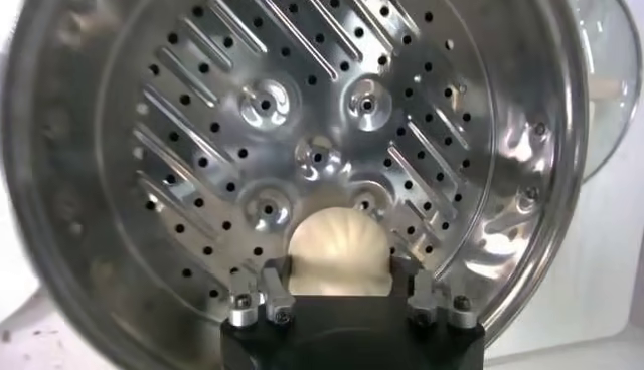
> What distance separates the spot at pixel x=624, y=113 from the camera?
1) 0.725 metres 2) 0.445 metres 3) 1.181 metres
2) 0.445 metres
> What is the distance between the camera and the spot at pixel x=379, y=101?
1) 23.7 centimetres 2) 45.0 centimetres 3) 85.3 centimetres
1) 23.7 centimetres
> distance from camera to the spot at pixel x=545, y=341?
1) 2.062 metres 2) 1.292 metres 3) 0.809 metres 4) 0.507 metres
4) 0.507 metres
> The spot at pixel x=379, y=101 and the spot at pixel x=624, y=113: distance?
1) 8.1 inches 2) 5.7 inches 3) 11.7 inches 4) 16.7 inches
4) 16.7 inches
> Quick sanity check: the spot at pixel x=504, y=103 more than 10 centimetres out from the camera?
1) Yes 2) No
1) Yes
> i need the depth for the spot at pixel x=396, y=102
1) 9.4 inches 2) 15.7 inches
1) 9.4 inches
